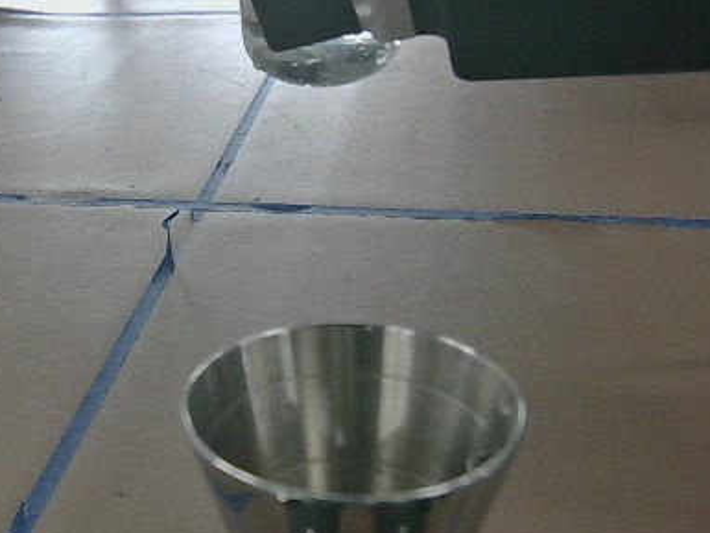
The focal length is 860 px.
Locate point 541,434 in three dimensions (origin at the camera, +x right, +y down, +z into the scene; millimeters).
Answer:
(83, 76, 398)

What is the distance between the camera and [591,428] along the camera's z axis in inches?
15.78

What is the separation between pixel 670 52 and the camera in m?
0.180

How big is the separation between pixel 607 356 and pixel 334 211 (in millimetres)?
205

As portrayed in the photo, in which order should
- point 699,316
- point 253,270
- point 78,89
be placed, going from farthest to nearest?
point 78,89 > point 253,270 > point 699,316

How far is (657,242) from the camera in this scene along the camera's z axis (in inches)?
20.56

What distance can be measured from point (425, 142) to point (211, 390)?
47.6cm

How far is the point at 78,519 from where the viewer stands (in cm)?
36.3

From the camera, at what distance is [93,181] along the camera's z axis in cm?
61.5

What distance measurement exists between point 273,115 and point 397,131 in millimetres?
107

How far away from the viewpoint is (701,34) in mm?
176

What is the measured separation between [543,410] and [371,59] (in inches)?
9.67

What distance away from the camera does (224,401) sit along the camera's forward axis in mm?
192

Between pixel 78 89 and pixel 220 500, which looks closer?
pixel 220 500

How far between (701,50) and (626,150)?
46.0 centimetres

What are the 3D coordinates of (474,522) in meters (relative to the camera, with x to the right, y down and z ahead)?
(0.024, 0.052, 0.178)

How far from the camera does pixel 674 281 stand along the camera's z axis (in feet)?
1.611

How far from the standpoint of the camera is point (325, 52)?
0.212 meters

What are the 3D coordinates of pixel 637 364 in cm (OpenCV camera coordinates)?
(13.7, 4.8, 43.5)

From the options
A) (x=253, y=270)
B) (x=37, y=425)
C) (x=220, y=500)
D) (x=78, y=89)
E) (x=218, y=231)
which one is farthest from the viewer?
(x=78, y=89)

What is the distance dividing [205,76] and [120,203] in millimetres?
230

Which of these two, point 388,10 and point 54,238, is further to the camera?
point 54,238

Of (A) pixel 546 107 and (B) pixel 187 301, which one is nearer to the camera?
(B) pixel 187 301
